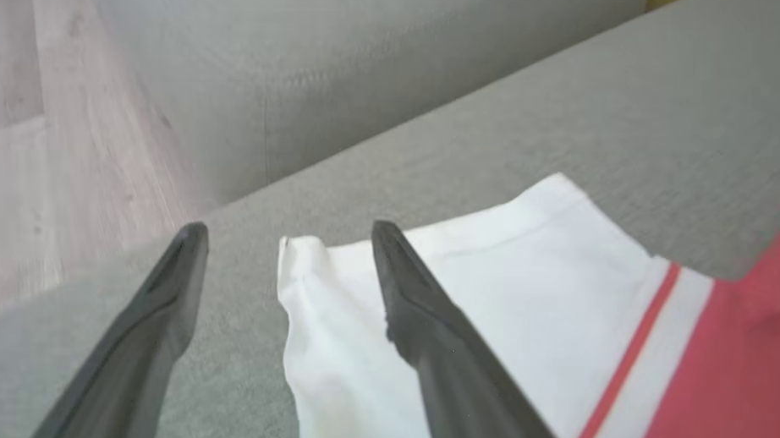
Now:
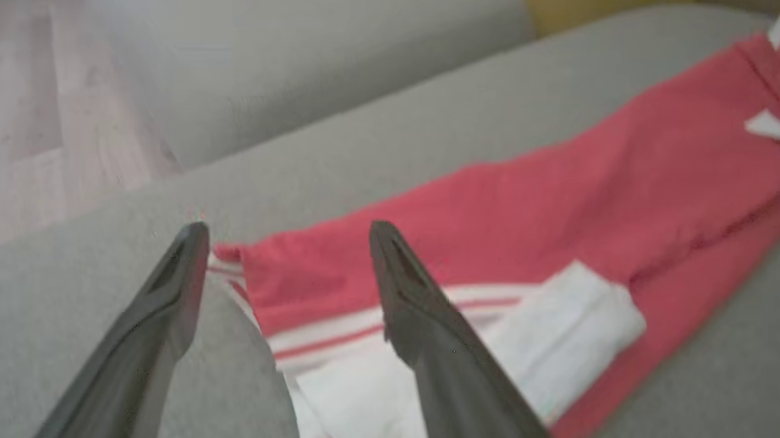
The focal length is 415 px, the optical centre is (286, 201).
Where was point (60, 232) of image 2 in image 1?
[0, 355]
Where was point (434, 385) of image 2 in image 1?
on the gripper
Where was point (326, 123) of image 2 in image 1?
[421, 141]
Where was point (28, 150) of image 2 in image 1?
[6, 116]
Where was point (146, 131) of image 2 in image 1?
[142, 93]
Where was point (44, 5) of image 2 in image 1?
out of view
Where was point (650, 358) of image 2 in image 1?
out of view
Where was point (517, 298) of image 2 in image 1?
out of view
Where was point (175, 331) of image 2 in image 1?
on the gripper
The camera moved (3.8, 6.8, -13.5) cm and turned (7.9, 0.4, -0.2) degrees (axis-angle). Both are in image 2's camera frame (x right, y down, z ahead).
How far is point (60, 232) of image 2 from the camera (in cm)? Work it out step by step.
Same point in image 1: (0, 355)
Lens distortion: small
Without the rotation = (0, 355) rotated by (-7.9, -0.4, 0.2) degrees = (-24, 424)
Shift in y = 424 − 232 = 192 px
Pixels from centre = 424 − 201 = 223 px
Depth = (focal length × move down − pixels from centre × move ahead) / shift = (415 × 6.8 − 223 × (-13.5)) / 192 = (2822 − (-3010.5)) / 192 = 5832.5 / 192 = 30.4 cm
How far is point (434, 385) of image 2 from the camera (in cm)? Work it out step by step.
Same point in image 1: it moves with the camera, so can't triangulate
Estimated depth ≈ 7.1 cm
